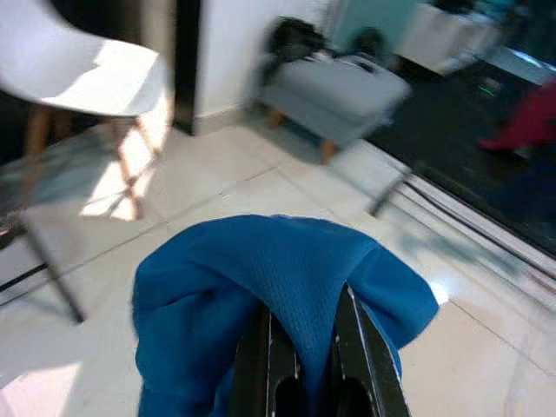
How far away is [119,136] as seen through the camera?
1018mm

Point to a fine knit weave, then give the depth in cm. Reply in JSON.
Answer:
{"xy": [286, 277], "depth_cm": 7.9}

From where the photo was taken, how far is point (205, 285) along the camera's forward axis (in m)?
0.104

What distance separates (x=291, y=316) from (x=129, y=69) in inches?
43.35

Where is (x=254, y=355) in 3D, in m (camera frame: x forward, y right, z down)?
(0.069, -0.005, 0.029)

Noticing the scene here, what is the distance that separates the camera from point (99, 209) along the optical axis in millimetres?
1134

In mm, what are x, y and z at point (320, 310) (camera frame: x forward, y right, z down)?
(74, 8, 22)

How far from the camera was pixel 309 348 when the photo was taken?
0.230 feet

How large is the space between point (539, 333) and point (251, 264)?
144.2 centimetres

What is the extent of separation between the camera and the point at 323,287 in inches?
3.00

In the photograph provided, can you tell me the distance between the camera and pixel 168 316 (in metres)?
0.109

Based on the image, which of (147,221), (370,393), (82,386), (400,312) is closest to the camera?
(370,393)

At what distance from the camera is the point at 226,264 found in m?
0.094

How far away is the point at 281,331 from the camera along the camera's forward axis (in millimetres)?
74

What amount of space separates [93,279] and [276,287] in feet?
3.398

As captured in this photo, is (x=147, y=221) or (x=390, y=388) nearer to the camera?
(x=390, y=388)

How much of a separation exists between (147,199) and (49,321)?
0.482 m

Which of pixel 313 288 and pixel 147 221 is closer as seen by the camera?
pixel 313 288
